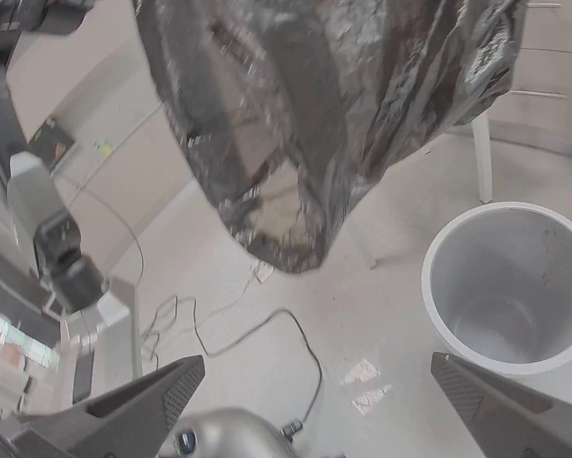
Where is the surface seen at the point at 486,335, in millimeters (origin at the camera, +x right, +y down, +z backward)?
(381, 203, -343)

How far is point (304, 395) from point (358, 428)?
152 millimetres

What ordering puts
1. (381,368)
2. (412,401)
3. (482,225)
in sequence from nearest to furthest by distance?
(482,225) < (412,401) < (381,368)

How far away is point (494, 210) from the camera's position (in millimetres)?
261

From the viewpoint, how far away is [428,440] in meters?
0.292

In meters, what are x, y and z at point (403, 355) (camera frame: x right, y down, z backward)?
(0.241, 0.265, -0.428)

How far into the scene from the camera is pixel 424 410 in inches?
13.05

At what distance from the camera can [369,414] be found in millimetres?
386

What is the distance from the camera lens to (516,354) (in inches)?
10.93

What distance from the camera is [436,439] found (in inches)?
11.21

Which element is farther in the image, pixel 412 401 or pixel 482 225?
pixel 412 401

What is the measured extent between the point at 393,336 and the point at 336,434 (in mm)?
245

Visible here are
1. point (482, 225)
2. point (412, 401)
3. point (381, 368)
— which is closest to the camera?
point (482, 225)

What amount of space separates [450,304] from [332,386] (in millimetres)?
312

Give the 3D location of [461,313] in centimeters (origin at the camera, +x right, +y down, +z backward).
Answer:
(35.9, 17.3, -40.1)

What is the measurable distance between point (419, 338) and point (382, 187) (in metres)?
0.551

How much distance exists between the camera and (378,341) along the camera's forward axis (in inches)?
18.89

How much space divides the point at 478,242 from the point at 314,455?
0.524m

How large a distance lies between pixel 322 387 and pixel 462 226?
1.475 ft

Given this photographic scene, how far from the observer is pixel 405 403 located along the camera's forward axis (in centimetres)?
36.1

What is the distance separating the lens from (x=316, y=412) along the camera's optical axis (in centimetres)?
44.9

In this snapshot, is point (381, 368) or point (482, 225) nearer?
point (482, 225)
